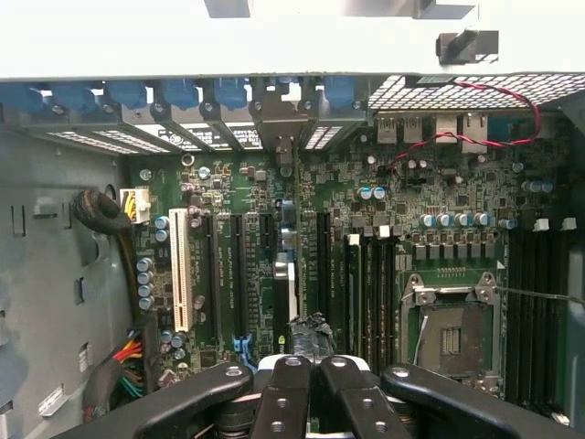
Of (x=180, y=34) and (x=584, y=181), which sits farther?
(x=584, y=181)

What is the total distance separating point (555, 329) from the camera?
272 millimetres

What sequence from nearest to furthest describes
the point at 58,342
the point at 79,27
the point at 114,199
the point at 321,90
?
the point at 79,27 < the point at 321,90 < the point at 58,342 < the point at 114,199

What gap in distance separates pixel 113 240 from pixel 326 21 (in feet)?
0.676

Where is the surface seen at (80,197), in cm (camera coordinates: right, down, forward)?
(-11.6, -1.5, 19.7)

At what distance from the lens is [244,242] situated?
0.259 metres

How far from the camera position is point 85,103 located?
13.9cm

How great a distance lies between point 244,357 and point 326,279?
0.081 meters

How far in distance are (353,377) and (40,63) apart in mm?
131

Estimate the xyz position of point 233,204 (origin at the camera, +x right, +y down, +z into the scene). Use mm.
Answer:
(-42, -14, 260)

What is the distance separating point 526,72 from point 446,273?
0.599 ft

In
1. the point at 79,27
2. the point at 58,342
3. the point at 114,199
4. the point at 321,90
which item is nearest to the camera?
the point at 79,27

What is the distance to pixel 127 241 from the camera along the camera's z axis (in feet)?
0.823

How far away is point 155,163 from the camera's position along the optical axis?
25.6 centimetres

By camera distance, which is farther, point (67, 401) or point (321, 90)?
point (67, 401)

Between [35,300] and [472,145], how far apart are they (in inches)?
10.25

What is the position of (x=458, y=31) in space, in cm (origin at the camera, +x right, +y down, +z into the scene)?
(5.1, -5.9, 10.9)

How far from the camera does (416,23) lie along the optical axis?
10.7 cm

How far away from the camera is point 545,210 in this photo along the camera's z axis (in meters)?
0.267

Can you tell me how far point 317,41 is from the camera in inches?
4.22

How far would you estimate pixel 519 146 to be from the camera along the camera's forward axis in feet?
0.862

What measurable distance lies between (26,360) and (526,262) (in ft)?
1.037

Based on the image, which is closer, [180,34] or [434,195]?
[180,34]
